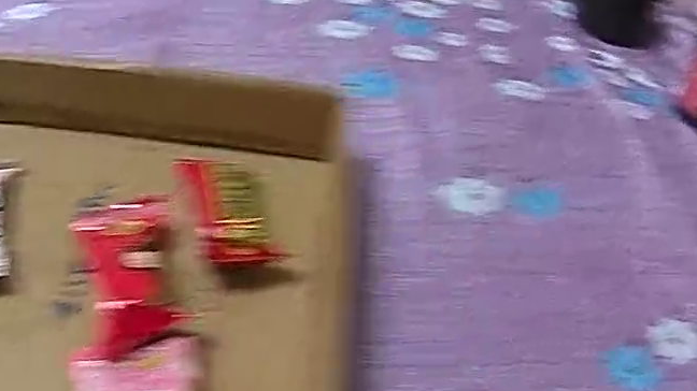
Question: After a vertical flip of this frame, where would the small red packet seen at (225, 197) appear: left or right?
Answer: left

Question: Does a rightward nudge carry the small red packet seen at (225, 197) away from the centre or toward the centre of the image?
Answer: toward the centre

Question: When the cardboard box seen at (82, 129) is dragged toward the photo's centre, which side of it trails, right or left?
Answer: left

